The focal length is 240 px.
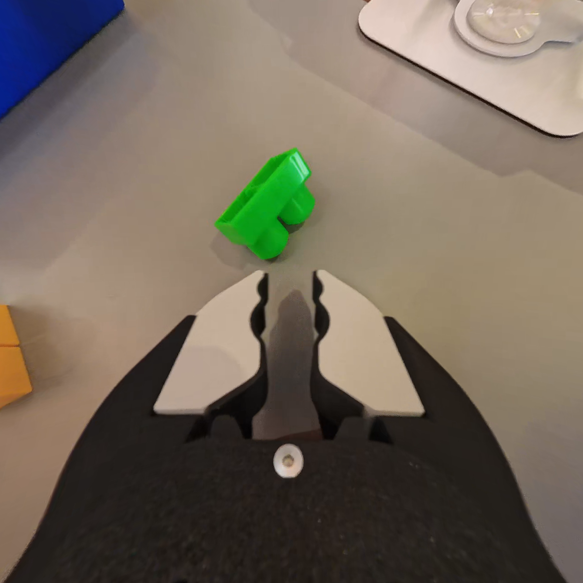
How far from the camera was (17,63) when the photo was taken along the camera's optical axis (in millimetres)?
198

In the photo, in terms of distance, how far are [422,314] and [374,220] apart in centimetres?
7.7

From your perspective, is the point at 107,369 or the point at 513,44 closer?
the point at 107,369

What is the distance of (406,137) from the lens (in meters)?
0.20

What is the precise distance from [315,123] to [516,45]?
0.643 ft

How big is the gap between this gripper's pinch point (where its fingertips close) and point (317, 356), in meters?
0.07

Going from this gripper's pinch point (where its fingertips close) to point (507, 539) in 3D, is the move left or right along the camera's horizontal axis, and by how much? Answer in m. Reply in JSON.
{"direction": "right", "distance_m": 0.038}

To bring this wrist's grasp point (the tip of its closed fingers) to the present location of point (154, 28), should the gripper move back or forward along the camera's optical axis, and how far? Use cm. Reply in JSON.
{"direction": "forward", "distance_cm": 9.3}

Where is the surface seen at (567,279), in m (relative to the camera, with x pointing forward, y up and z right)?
(0.173, 0.008, 0.196)

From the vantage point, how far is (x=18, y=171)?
196 mm

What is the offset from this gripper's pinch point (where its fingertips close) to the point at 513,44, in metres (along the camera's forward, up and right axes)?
(0.075, 0.212, 0.199)

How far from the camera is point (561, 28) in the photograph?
0.23 meters

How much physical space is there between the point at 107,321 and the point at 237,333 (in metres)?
0.13

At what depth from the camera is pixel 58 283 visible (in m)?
0.17

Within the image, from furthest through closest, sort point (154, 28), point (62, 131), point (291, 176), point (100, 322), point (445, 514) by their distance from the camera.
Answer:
point (154, 28)
point (62, 131)
point (100, 322)
point (291, 176)
point (445, 514)

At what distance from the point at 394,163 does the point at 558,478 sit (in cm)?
23.1

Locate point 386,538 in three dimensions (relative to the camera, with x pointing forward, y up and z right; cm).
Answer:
(4.0, -4.0, 1.5)

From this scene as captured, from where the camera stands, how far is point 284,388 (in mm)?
156

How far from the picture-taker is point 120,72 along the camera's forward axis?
0.22 meters

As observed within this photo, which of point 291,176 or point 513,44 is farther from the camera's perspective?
point 513,44

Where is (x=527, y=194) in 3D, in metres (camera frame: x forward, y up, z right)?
(0.191, 0.076, 0.184)

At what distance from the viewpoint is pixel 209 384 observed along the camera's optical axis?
0.07 meters

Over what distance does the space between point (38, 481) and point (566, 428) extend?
31.6cm

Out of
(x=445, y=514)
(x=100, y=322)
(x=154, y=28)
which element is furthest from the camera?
(x=154, y=28)

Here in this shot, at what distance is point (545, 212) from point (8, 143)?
0.43 m

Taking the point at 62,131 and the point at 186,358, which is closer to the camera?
the point at 186,358

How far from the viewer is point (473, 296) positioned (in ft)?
0.56
